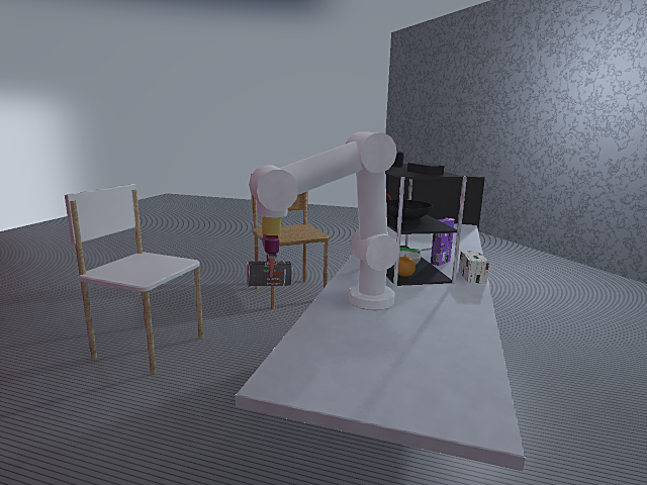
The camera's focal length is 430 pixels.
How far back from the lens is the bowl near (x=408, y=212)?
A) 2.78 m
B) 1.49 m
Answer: B
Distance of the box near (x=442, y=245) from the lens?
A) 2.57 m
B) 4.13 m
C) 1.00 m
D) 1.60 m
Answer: D
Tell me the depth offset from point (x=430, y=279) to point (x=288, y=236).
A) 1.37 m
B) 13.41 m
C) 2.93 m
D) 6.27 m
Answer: A
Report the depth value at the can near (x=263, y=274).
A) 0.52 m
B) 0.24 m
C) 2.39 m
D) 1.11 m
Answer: D
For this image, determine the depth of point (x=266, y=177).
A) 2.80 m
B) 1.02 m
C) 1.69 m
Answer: B
